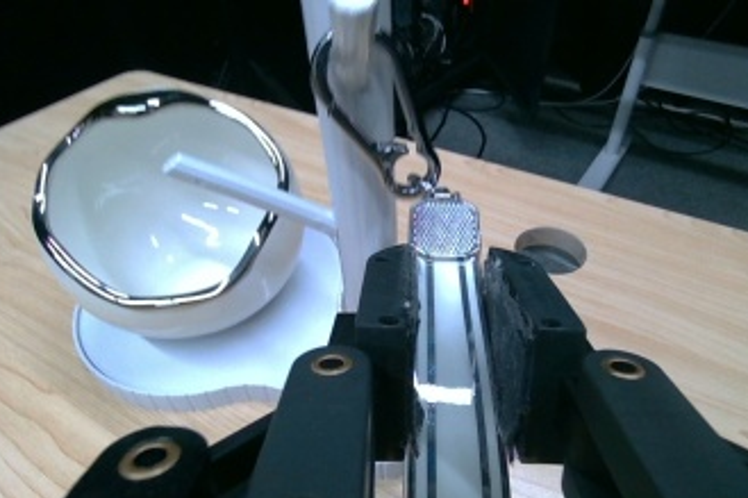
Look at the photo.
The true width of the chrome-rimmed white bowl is 13.1 cm.
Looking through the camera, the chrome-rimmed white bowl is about 30.1 cm away.
